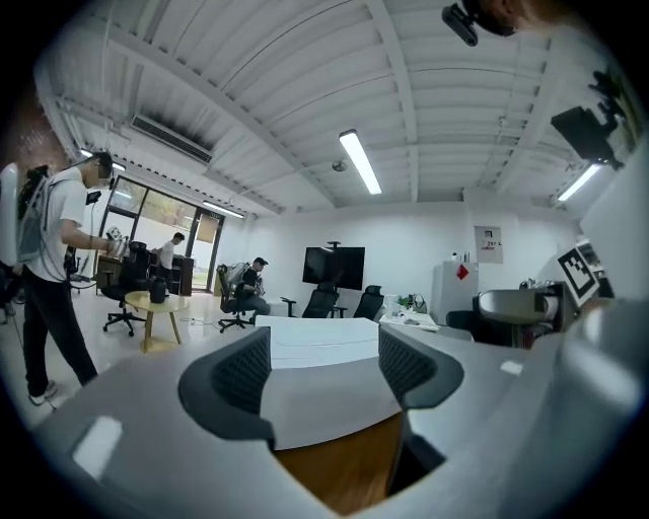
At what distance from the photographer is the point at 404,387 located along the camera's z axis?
0.184 feet

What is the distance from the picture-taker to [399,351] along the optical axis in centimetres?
6.5

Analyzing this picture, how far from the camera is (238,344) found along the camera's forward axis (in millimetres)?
60

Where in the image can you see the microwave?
(315, 339)

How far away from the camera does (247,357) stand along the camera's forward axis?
0.062 meters

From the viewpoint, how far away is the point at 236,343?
2.38 inches
